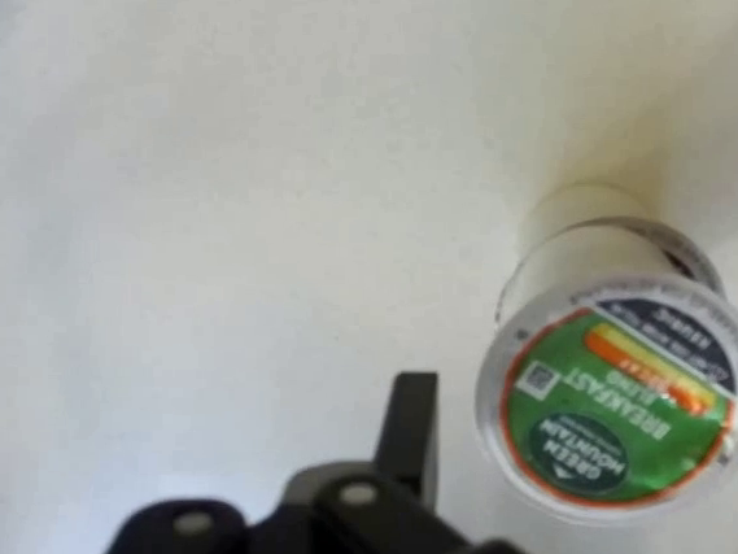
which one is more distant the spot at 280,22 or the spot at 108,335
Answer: The spot at 108,335.
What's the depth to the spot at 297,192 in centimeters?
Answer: Approx. 24.6 centimetres.
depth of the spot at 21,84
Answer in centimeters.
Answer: Approx. 24.4 centimetres.
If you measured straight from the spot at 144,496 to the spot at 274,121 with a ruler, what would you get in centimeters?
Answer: Approx. 11.9 centimetres.
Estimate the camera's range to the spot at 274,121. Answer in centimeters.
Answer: Approx. 24.0 centimetres.
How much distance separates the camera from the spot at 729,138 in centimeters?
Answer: Approx. 22.7 centimetres.
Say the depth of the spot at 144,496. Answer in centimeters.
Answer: Approx. 28.5 centimetres.
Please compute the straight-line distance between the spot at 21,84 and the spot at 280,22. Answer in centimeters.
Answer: Approx. 6.5 centimetres.
